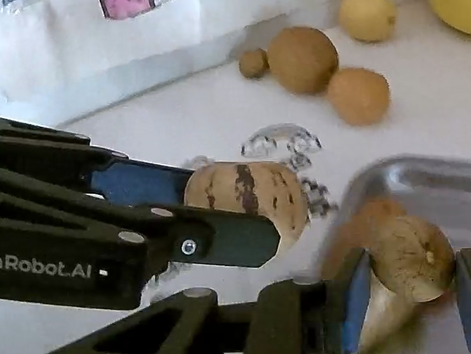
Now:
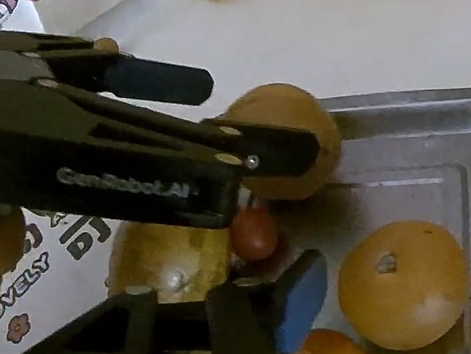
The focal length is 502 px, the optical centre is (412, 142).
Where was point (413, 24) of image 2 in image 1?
out of view
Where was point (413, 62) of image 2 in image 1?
out of view
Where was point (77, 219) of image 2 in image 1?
hidden
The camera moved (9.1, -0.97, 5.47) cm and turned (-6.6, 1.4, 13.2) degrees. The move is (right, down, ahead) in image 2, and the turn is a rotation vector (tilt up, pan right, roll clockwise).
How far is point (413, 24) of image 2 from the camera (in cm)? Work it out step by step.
Same point in image 1: out of view, so can't triangulate
Depth: about 36.1 cm
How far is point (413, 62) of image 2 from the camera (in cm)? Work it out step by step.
Same point in image 1: out of view, so can't triangulate
Depth: about 32.5 cm
